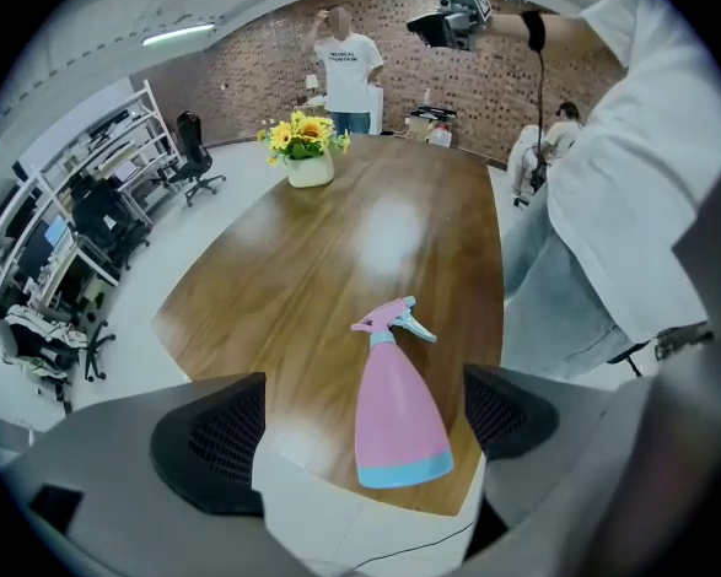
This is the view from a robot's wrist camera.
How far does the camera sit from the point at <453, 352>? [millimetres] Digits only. 223
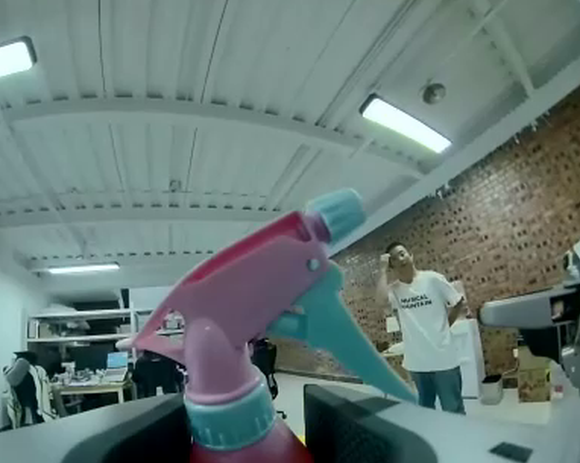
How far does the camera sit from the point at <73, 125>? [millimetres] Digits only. 1302
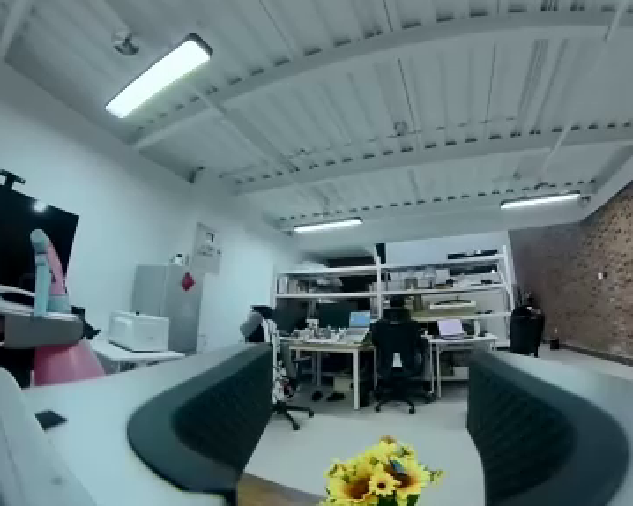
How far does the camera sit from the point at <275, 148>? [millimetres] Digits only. 2833
